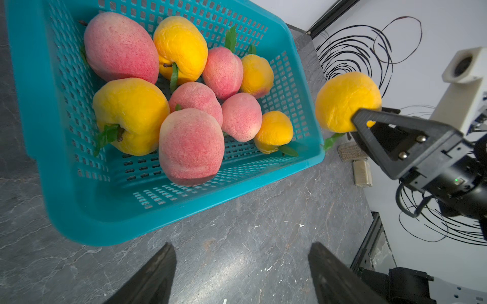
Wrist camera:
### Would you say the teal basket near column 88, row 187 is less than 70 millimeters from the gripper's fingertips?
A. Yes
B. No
B.

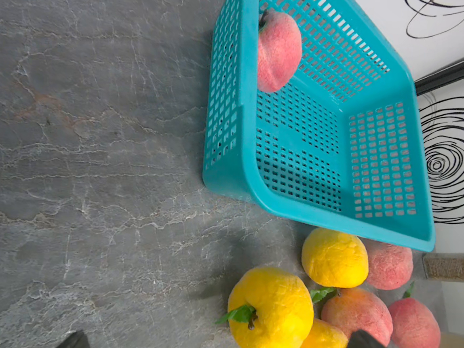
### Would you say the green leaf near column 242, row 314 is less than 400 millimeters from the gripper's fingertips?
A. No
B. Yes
B.

